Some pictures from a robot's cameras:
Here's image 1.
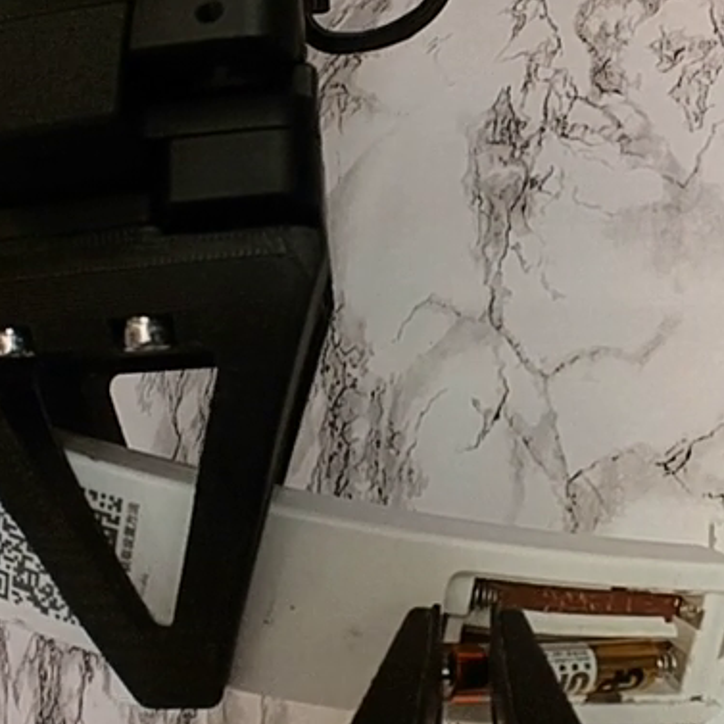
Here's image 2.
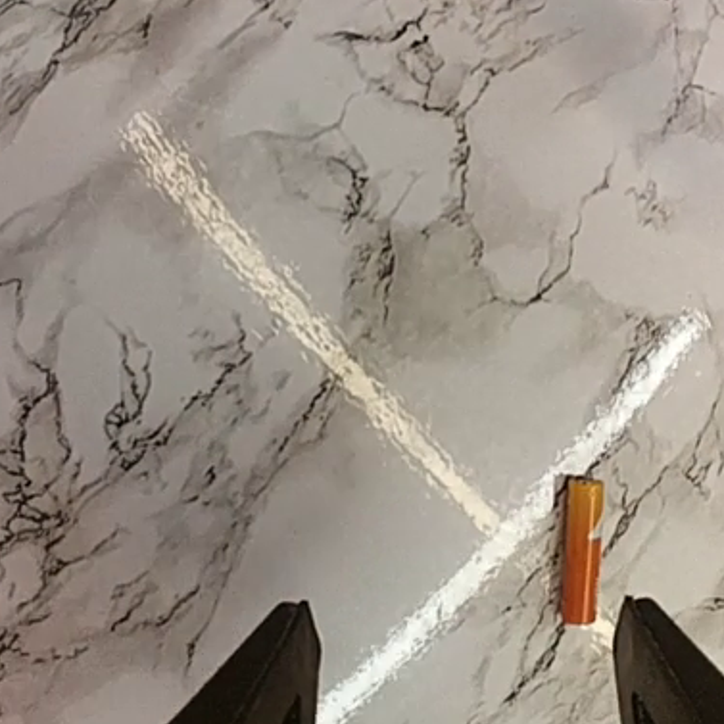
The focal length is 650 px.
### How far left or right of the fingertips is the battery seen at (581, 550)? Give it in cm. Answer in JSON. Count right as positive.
{"right_cm": 3.3}

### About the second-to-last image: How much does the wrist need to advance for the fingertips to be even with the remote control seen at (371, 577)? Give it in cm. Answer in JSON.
{"value_cm": 0.7}

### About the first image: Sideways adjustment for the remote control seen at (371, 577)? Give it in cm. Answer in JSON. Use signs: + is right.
{"right_cm": -1.5}

